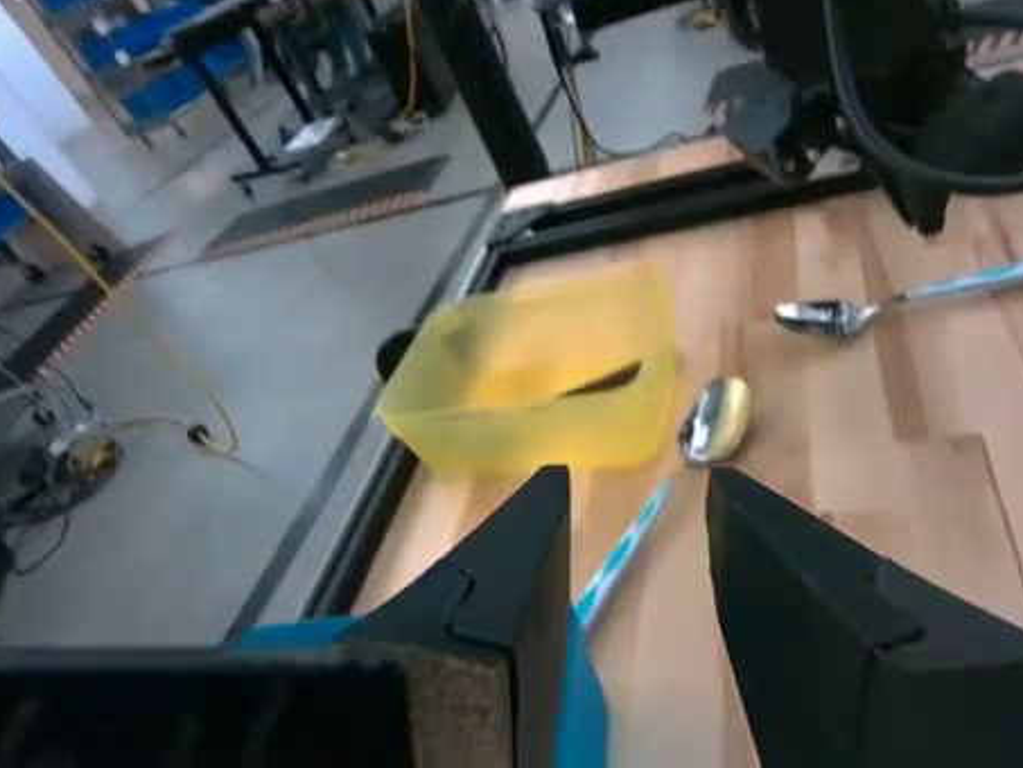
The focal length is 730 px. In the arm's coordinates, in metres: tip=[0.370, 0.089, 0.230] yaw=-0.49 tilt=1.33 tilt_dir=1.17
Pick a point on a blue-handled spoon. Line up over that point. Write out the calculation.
Blue-handled spoon: at (825, 317)
Going straight down, the gripper lands: below the picture
Error right in the picture ≈ 0.085 m
Error up in the picture ≈ 0.325 m
Picture right, in the arm's axes = (cos(yaw), sin(yaw)) = (cos(-0.49), sin(-0.49)) = (0.882, -0.471)
Picture up, in the arm's axes = (-sin(yaw), cos(yaw)) = (0.471, 0.882)
Move = error right × picture right + error up × picture up = 0.085 × (0.882, -0.471) + 0.325 × (0.471, 0.882) = (0.228, 0.247) m
Goal = tip + move = (0.370, 0.089) + (0.228, 0.247) = (0.598, 0.336) m
Length of the move = √(0.228² + 0.247²) = 0.336 m
Already lined up (within 0.02 m)? 0.336 ≥ 0.02, so no
